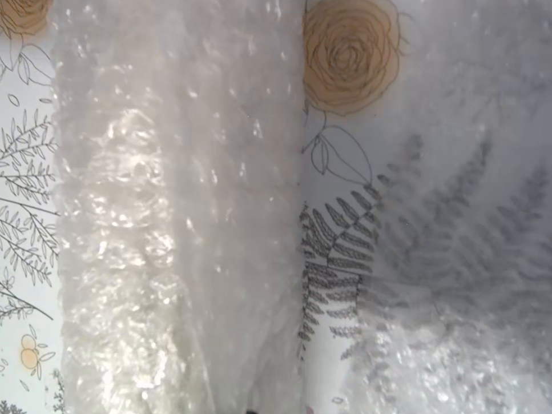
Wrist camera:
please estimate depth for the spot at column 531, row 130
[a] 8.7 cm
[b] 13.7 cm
b
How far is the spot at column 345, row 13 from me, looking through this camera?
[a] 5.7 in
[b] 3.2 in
a
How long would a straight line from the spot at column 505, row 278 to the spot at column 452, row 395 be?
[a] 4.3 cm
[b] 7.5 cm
a
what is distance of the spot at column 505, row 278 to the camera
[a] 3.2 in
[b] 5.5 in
b
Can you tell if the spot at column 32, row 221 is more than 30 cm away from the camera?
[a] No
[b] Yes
a
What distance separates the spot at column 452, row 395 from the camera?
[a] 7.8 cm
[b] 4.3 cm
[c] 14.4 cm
c
